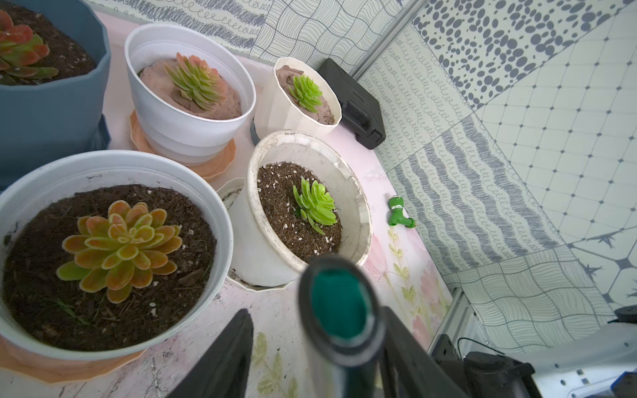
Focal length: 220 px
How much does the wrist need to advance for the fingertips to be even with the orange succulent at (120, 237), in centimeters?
Roughly 5.4 cm ahead of the tips.
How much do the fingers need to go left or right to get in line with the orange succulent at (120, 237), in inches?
4.9 in to the left or so.
